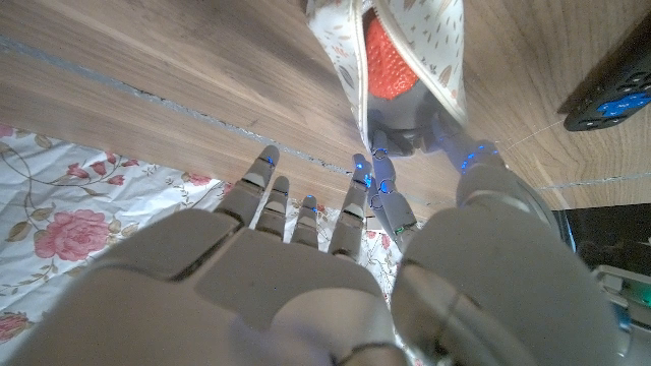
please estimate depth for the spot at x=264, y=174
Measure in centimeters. About 12 centimeters
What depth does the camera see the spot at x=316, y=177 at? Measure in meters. About 0.46 meters
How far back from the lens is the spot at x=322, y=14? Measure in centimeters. About 13 centimeters
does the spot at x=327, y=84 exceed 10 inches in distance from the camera No
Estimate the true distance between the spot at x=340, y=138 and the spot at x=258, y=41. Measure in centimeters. About 16 centimeters
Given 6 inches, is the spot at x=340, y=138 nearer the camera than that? No
